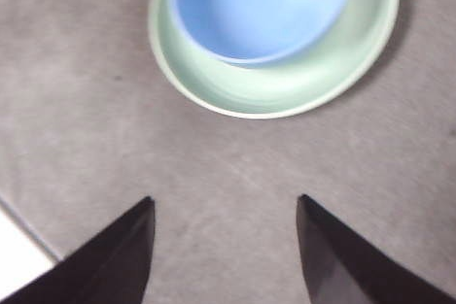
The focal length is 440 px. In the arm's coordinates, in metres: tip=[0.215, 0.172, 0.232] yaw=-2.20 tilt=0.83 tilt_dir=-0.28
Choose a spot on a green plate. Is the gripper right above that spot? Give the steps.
Green plate: at (290, 87)
Going straight down, the gripper lands at: (328, 259)
Offset right in the image: about -0.017 m
Offset up in the image: about 0.127 m
Image right, in the arm's axes = (cos(yaw), sin(yaw)) = (cos(-2.20), sin(-2.20)) = (-0.589, -0.808)
Image up, in the arm's axes = (-sin(yaw), cos(yaw)) = (0.808, -0.589)
Move = offset right * image right + offset up * image up = -0.017 * (-0.589, -0.808) + 0.127 * (0.808, -0.589) = (0.113, -0.061) m
Target = tip + move = (0.215, 0.172) + (0.113, -0.061) = (0.328, 0.111) m
Distance to move = sqrt(0.113^2 + (-0.061)^2) = 0.128 m
Lined up (within 0.02 m)? 0.128 >= 0.02, so no
